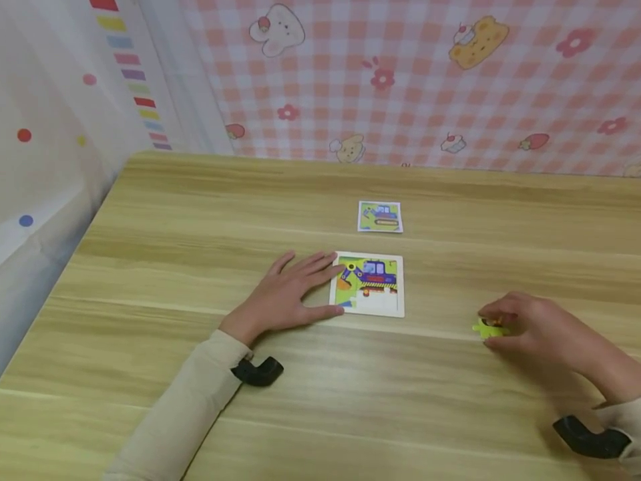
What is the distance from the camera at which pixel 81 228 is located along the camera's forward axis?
570mm

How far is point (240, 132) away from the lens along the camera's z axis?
601 millimetres

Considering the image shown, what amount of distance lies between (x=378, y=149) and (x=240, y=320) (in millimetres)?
414

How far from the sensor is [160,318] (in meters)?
0.476

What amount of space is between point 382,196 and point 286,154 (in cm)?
20.7

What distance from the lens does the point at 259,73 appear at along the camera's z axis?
0.493m

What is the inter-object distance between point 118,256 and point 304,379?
0.367 meters

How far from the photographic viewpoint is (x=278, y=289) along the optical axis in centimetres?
45.5

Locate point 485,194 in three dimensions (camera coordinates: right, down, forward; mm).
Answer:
(295, -92, 611)

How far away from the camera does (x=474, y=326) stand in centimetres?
47.6

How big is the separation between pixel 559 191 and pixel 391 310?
0.398m

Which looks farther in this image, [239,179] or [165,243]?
[239,179]

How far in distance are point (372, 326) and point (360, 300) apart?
0.148ft

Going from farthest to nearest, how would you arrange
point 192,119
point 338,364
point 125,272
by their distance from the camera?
point 192,119, point 125,272, point 338,364

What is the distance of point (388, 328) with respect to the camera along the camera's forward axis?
47.2 cm

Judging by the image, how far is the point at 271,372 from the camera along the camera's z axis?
0.423 meters

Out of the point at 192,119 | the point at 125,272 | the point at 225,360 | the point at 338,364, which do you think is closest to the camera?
the point at 225,360

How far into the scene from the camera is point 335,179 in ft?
2.064

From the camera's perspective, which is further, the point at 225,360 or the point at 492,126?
the point at 492,126

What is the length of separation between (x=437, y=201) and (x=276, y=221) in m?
0.289

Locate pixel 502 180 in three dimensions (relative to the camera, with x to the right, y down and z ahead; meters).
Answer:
(0.335, -0.123, 0.629)

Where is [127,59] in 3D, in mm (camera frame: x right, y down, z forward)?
(-292, -304, 493)

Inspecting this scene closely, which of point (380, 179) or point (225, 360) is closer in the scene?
point (225, 360)
